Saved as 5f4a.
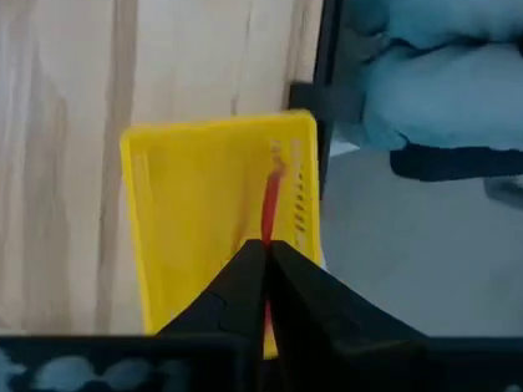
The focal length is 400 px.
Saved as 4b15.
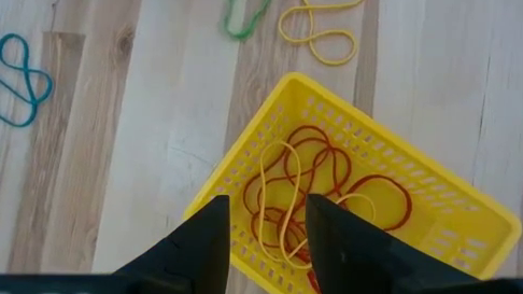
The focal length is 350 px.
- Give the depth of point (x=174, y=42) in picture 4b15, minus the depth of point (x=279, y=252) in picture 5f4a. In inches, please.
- 7.1in.
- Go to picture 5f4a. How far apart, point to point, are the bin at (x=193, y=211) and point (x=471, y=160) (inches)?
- Approx. 21.6in.
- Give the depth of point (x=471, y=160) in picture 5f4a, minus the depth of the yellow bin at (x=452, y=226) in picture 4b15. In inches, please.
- 17.2in.
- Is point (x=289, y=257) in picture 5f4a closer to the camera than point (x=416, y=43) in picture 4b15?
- Yes.
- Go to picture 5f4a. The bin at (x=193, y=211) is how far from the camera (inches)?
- Approx. 11.3in.
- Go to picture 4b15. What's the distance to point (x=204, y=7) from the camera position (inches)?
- Approx. 11.0in.
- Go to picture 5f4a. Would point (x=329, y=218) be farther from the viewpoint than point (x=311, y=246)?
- Yes.
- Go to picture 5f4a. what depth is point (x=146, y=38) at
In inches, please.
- Approx. 10.0in.
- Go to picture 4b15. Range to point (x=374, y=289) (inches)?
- Approx. 2.6in.
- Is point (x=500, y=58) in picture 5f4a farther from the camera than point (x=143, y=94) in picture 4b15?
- Yes.
